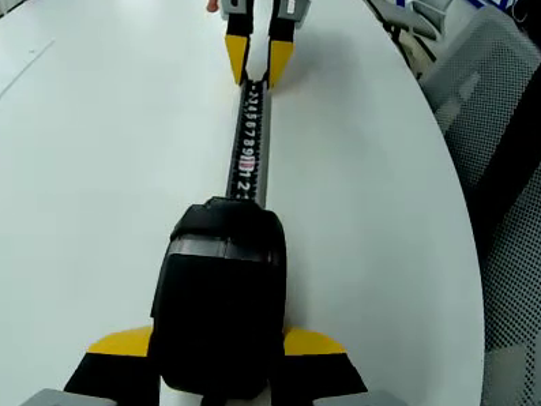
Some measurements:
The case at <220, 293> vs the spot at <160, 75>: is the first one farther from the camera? no
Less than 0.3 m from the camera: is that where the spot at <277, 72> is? yes
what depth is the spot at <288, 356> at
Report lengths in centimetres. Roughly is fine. 9 cm or so.
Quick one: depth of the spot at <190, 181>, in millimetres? Maybe 206 mm.
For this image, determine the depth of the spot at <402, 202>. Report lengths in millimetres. 218 mm from the camera.
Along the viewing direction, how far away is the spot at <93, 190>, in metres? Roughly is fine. Approximately 0.19 m.
